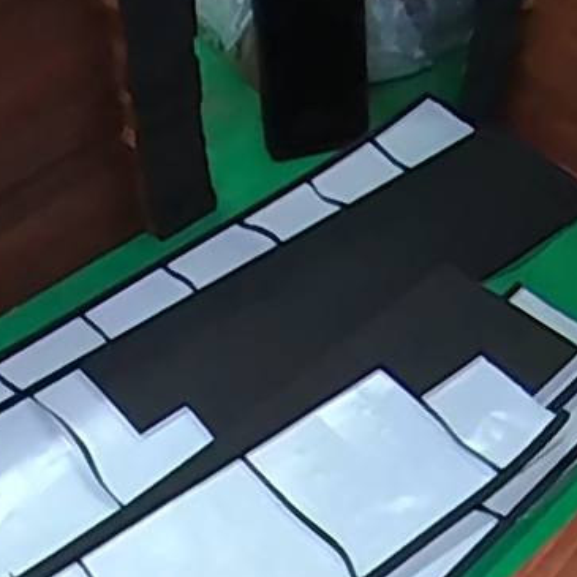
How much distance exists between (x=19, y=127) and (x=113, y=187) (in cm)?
8.1

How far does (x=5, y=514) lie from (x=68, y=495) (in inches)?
1.28

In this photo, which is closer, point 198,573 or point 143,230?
point 198,573

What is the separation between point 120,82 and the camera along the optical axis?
533mm

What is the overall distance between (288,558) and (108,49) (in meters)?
0.289

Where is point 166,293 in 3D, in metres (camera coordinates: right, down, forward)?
(-0.077, 0.003, 0.583)

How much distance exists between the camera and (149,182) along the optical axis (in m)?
0.591

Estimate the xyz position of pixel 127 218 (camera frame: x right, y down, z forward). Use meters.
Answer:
(-0.104, -0.045, 0.600)

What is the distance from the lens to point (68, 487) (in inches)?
18.46

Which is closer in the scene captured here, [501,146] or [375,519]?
[375,519]

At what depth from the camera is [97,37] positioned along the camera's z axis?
507 millimetres

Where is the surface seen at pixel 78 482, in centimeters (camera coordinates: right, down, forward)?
(-10.8, 10.0, 47.1)

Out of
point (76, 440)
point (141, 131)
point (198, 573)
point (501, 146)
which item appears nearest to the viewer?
point (198, 573)

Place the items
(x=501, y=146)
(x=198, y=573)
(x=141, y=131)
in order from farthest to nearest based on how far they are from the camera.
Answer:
(x=501, y=146) → (x=141, y=131) → (x=198, y=573)

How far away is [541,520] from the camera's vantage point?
48.6 cm

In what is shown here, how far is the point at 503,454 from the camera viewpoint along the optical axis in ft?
1.588

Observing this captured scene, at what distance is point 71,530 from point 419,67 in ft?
1.491

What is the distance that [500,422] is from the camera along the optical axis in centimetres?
49.5

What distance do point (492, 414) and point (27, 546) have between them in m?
0.249

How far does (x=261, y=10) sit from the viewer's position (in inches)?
25.34

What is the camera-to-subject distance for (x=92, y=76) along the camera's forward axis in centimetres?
52.2

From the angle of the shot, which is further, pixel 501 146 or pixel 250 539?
pixel 501 146

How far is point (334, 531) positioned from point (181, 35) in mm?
285
